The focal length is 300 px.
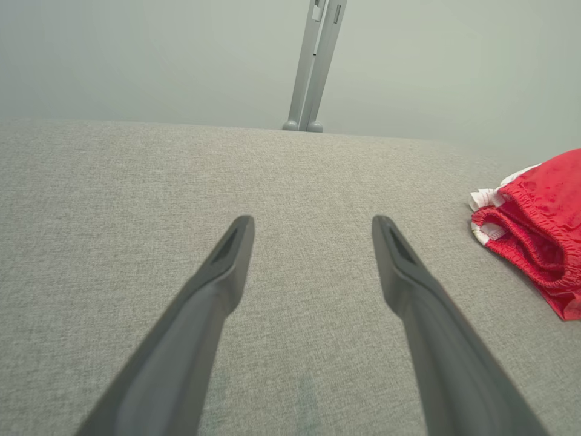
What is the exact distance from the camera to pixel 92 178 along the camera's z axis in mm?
253

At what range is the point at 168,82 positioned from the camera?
600 mm

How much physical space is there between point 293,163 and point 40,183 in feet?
0.74

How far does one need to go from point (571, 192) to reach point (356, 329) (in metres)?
0.27

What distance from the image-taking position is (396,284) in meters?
0.08

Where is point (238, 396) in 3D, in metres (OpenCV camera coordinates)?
(-0.027, 0.093, 0.156)

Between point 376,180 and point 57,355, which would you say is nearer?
point 57,355

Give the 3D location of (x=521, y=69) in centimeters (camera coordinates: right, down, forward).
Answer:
(66.5, -42.9, 78.6)

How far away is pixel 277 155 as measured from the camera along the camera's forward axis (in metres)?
0.34

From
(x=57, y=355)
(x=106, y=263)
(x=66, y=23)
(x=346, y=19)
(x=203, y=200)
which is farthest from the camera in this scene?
(x=346, y=19)

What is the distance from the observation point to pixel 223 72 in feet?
2.02

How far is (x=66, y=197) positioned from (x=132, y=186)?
47 mm

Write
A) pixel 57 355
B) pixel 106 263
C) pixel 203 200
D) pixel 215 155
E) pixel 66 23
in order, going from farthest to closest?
pixel 66 23, pixel 215 155, pixel 203 200, pixel 106 263, pixel 57 355

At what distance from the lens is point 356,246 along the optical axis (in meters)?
0.25

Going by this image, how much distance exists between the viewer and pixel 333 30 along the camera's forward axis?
618 mm

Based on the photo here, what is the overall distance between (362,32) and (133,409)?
75.8cm

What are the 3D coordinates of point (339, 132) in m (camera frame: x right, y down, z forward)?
(0.134, -0.235, 0.796)

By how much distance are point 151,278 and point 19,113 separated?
621mm

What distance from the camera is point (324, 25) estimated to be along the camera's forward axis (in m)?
0.61

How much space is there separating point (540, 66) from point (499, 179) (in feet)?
2.26

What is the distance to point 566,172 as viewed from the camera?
0.929 feet

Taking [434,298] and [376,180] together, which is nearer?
[434,298]
